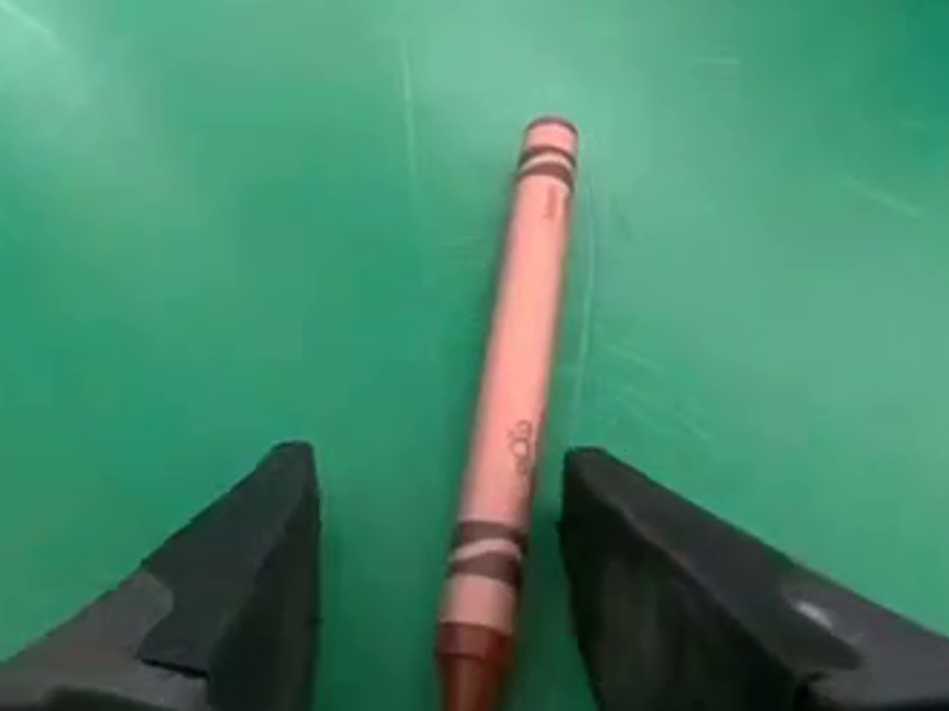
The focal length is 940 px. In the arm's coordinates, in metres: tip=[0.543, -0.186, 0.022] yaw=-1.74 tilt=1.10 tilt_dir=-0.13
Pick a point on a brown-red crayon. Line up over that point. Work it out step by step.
Brown-red crayon: pixel (524, 335)
Going straight down, the gripper lands at: (442, 530)
Gap right in the image: about 0.012 m
Gap up in the image: about 0.020 m
Image right, in the arm's axes = (cos(yaw), sin(yaw)) = (cos(-1.74), sin(-1.74)) = (-0.168, -0.986)
Image up, in the arm's axes = (-sin(yaw), cos(yaw)) = (0.986, -0.168)
Move = gap right * image right + gap up * image up = 0.012 * (-0.168, -0.986) + 0.020 * (0.986, -0.168) = (0.018, -0.015) m
New position = tip + move = (0.543, -0.186) + (0.018, -0.015) = (0.561, -0.201) m
Length of the move = sqrt(0.018^2 + (-0.015)^2) = 0.023 m
Lined up to begin with (within 0.02 m)? 0.023 >= 0.02, so no
